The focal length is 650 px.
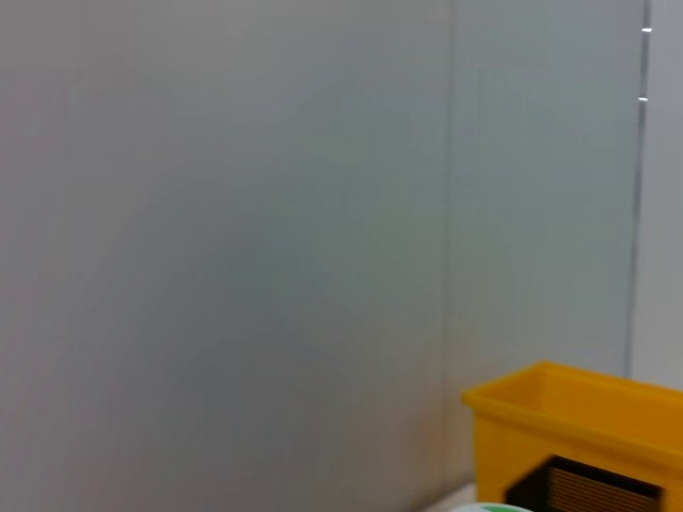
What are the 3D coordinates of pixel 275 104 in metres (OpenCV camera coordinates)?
(-0.039, -0.104, 0.435)

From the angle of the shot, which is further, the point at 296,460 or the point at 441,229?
the point at 441,229

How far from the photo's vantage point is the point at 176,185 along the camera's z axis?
0.389 meters

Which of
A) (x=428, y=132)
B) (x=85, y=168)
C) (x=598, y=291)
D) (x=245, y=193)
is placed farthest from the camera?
(x=598, y=291)

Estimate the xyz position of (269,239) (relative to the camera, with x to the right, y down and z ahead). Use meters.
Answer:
(-0.044, -0.013, 0.443)

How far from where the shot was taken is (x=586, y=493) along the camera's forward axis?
425 millimetres

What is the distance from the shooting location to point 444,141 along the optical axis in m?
0.571

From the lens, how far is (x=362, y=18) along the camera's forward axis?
19.07 inches

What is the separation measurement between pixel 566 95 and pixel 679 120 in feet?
0.699

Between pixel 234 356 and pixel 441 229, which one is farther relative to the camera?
pixel 441 229

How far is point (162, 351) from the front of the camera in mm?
394

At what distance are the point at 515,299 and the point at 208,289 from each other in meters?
0.380

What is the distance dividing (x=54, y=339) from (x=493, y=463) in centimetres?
34.6

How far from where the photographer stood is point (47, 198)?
1.106 feet

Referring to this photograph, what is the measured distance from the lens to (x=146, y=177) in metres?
0.375

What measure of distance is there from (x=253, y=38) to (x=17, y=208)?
0.181 meters

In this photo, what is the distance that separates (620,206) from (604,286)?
105 mm

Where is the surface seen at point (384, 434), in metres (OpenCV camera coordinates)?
(0.042, 0.149, 0.549)

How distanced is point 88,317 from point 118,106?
11.7cm

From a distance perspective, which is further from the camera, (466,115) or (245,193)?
(466,115)

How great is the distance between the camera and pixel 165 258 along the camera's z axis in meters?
0.389

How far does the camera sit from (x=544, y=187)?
0.699 metres

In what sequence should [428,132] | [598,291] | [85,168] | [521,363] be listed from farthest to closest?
[598,291]
[521,363]
[428,132]
[85,168]
